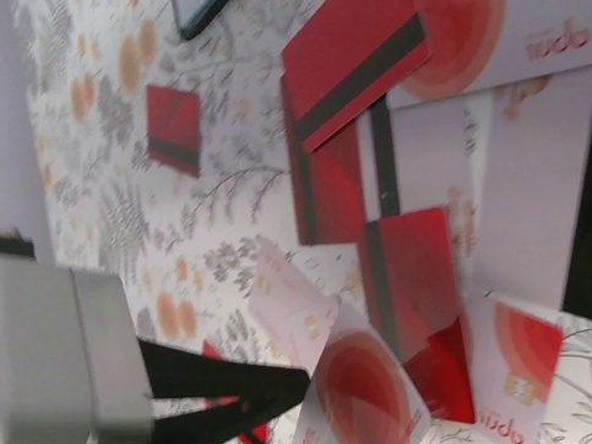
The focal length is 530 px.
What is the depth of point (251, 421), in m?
0.199
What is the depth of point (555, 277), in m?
0.173
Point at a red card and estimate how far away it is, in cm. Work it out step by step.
Pixel: (173, 105)
Opposite edges: (173, 89), (173, 167)
Size in pixels = 167 - 89 = 78 px
Real size ≈ 5.2 cm
Depth = focal length · real size / size in pixels = 530 · 5.2 / 78 = 35.3 cm
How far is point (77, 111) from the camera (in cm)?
52.3
